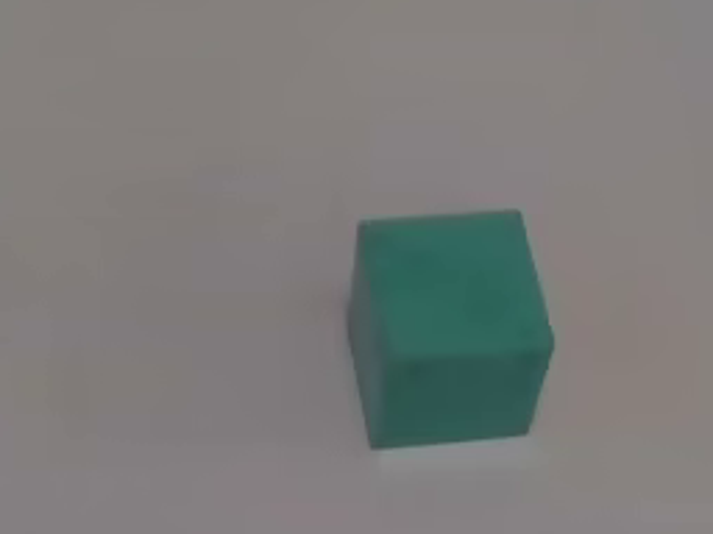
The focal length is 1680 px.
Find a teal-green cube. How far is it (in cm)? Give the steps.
Location: (447, 321)
Edges: (441, 214), (459, 439)
Apparent size = sqrt((459 - 441)^2 + (439 - 214)^2) = 226 px
Real size ≈ 5.5 cm
Distance from the camera = focal length * real size / apparent size = 1680 * 5.5 / 226 = 40.9 cm
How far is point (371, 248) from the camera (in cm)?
38.6
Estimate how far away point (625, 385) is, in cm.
42.7
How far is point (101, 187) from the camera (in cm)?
45.0
